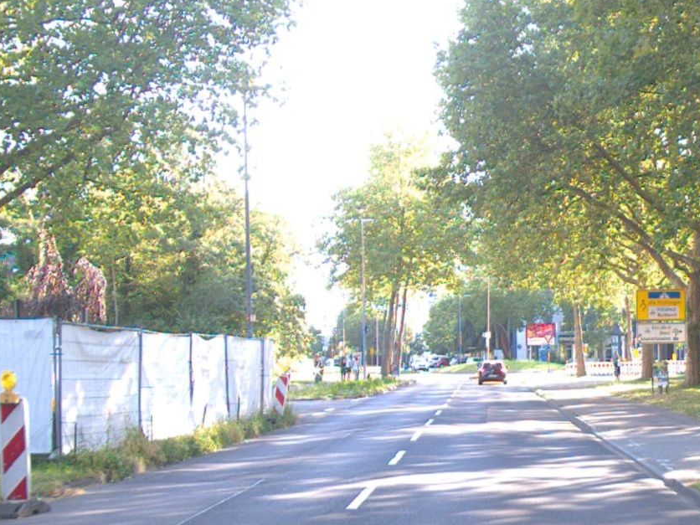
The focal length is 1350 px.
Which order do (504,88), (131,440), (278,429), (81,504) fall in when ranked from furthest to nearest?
(504,88)
(278,429)
(131,440)
(81,504)

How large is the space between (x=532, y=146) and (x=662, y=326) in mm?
8454

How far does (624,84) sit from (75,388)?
1663cm

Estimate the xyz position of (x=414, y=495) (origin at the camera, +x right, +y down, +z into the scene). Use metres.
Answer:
(0.82, 2.85, 17.33)

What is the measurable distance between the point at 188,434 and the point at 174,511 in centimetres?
920

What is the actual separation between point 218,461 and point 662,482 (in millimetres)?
9338

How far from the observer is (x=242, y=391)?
3048cm

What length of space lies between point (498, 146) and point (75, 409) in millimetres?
31165

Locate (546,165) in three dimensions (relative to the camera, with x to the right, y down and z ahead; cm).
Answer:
(613, -294, 4229)

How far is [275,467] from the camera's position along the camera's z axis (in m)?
23.0

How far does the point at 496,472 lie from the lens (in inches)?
789

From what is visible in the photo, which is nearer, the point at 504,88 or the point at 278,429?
the point at 278,429

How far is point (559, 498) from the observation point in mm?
16515

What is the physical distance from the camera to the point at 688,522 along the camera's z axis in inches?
541

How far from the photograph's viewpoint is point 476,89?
4454cm

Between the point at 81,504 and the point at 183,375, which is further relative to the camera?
the point at 183,375

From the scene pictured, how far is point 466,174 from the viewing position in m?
48.5

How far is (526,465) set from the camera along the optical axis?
2145 cm

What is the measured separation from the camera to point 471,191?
48.2m

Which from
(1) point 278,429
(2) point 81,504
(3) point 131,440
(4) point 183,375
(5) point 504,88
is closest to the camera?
(2) point 81,504

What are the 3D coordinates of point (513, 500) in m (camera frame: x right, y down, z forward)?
(1.98, 2.76, 16.30)

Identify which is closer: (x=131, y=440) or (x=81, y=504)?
(x=81, y=504)

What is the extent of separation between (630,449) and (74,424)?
10967 mm
